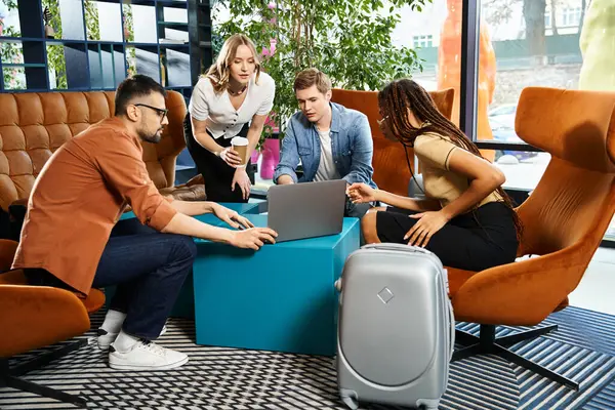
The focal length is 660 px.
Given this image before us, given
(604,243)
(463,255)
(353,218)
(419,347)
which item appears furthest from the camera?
(604,243)

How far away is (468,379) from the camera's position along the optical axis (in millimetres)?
2348

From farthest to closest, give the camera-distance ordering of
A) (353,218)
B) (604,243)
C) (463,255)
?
(604,243)
(353,218)
(463,255)

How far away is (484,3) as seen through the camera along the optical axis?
442 centimetres

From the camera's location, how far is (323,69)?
4.59 m

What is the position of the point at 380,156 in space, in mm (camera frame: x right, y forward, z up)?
(432, 3865, 287)

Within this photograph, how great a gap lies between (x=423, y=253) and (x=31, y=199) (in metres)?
1.32

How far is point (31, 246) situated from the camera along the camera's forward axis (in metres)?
2.16

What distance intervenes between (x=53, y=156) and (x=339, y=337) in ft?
3.76

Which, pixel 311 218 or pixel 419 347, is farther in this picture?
pixel 311 218

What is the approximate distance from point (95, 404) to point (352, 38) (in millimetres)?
3040

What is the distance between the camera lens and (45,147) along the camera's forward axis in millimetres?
3543

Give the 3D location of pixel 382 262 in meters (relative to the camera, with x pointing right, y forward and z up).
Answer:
(0.23, 1.98, -0.18)

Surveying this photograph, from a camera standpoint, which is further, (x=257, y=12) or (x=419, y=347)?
(x=257, y=12)

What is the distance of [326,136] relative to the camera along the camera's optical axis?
325cm

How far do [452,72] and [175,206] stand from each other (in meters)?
2.68

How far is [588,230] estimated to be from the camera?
86.5 inches

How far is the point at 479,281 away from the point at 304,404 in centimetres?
71

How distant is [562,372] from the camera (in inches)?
95.3

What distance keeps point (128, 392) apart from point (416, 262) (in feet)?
3.67

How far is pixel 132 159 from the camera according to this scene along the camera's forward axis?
7.38ft

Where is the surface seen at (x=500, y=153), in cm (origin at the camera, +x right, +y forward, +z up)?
(131, 445, 35)

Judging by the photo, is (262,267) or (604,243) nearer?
(262,267)
